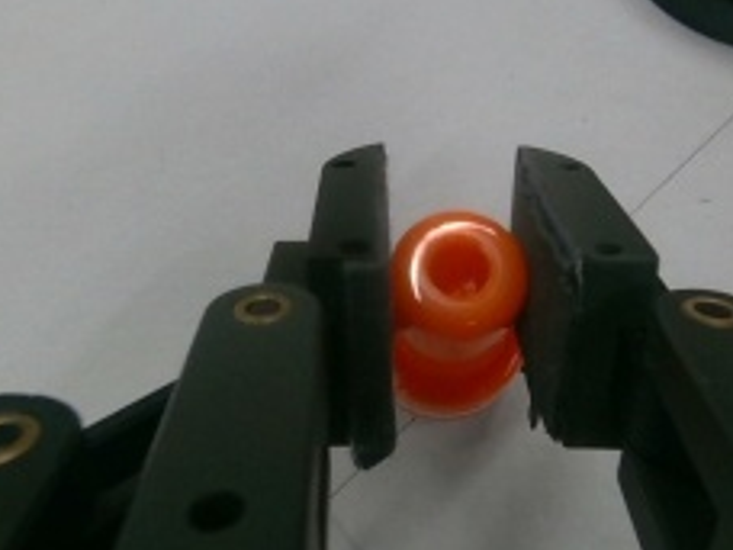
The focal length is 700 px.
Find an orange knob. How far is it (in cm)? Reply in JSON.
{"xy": [454, 258], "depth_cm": 10.3}
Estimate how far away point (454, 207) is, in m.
0.138
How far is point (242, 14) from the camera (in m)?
0.156
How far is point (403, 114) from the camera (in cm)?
14.6
